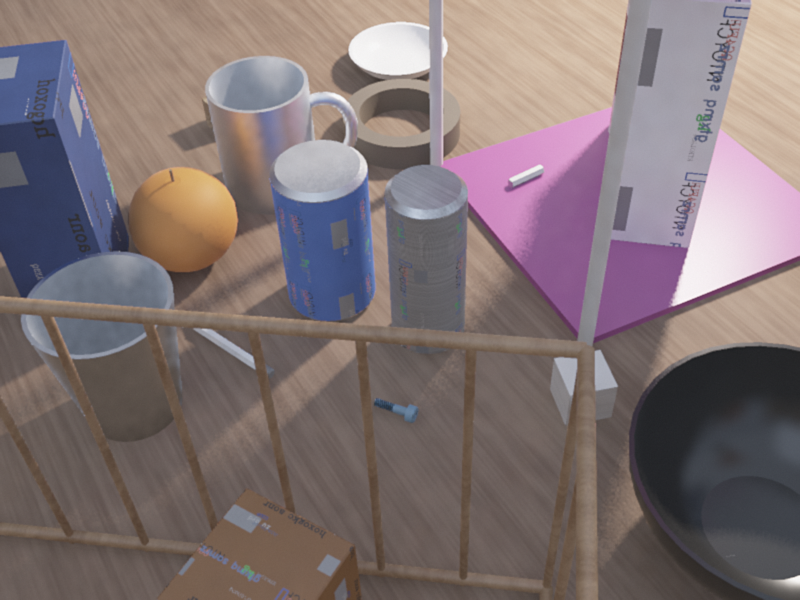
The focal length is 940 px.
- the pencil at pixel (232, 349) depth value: 67.2 centimeters.
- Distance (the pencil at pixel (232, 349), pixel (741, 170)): 45.2 centimeters.
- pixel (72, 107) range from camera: 62.9 centimeters.
